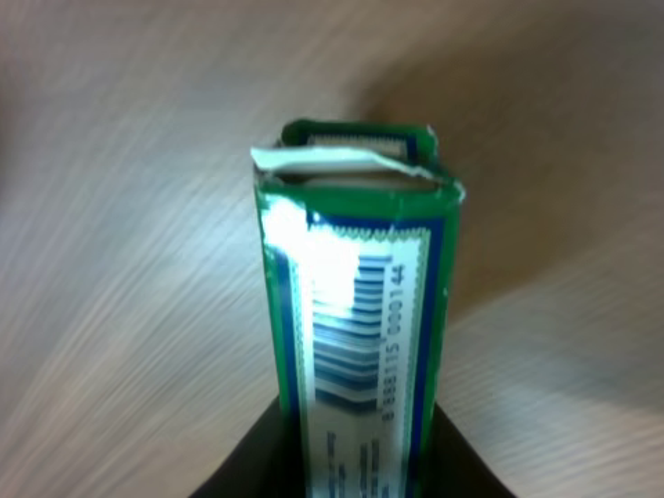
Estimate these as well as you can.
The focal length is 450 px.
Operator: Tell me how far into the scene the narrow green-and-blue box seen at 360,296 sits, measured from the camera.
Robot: Approximately 2.2 inches.
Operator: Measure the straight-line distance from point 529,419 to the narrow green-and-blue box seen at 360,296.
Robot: Approximately 3.0 inches.
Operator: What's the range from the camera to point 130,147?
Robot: Approximately 4.6 inches.
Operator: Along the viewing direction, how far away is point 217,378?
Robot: Approximately 5.4 inches.
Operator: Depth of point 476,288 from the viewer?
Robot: Approximately 3.8 inches.
